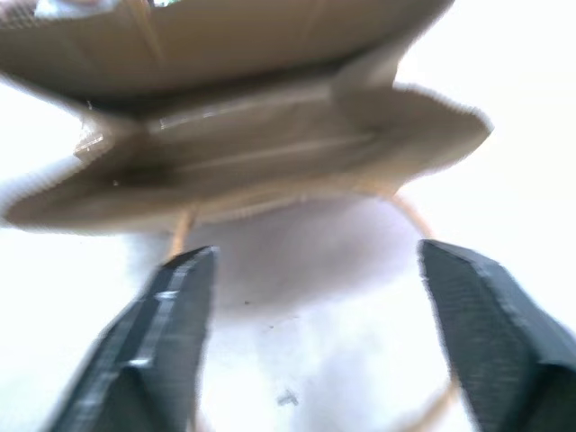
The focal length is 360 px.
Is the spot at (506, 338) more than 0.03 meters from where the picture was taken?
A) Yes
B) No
A
